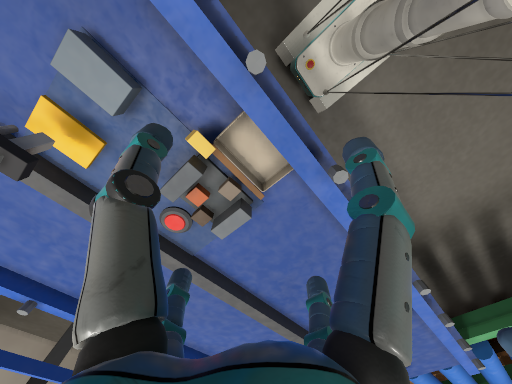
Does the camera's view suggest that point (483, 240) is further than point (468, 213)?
Yes

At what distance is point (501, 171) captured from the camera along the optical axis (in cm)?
153.1

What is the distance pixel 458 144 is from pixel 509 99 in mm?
354

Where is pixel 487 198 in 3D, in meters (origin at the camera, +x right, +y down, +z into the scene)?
(2.010, 0.056, 1.656)

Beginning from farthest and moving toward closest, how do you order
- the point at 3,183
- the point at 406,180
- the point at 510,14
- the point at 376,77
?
the point at 406,180, the point at 376,77, the point at 3,183, the point at 510,14

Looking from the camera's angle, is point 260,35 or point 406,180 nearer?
point 260,35

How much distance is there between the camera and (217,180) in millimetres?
574

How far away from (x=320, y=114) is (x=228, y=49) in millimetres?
1070

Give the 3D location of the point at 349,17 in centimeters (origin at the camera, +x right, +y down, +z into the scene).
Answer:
(42.9, -80.1, 87.5)

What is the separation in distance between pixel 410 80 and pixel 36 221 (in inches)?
78.74

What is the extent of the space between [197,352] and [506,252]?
3099 millimetres

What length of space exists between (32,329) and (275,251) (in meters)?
3.999

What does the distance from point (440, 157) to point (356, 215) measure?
1.992 m

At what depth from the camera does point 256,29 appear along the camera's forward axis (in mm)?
1077

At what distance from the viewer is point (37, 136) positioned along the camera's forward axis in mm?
435

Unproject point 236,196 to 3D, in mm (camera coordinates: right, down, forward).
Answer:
(-62, 14, 602)

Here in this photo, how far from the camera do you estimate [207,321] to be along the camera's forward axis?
99.6 cm

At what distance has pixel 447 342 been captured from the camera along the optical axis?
101.7cm

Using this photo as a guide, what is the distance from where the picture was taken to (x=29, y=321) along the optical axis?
8.239 ft

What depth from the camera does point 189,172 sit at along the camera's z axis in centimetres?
49.5

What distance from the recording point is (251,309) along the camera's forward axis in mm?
841

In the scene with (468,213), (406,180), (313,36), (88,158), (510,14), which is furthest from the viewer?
(468,213)

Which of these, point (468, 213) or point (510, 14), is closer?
point (510, 14)
